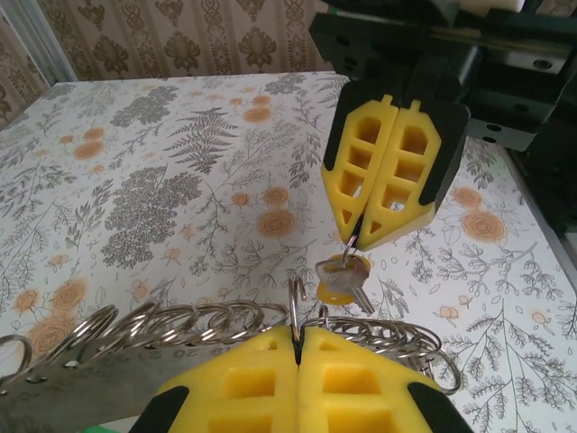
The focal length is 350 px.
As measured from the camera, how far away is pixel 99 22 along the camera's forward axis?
62.0 cm

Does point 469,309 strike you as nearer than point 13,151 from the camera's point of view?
Yes

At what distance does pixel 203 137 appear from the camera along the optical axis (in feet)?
1.577

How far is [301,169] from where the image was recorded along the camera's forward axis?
1.372ft

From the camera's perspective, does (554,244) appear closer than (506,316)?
No

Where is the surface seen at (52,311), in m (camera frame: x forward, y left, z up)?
(0.308, 0.212, -0.084)

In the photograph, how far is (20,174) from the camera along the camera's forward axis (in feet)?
1.488

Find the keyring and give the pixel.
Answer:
(183, 326)

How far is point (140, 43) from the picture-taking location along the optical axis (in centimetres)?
64.2

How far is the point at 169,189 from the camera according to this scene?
41.0 cm

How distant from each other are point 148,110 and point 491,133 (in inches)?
20.07

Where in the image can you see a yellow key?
[334, 295]

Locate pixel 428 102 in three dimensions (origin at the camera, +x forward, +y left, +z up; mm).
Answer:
(131, -51, 43)

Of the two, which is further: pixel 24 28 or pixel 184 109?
pixel 24 28

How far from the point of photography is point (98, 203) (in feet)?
1.325

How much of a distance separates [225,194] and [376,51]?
11.00 inches

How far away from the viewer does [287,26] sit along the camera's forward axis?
0.598 m

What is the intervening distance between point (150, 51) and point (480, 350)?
69.6 centimetres

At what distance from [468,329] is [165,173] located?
36.3 centimetres
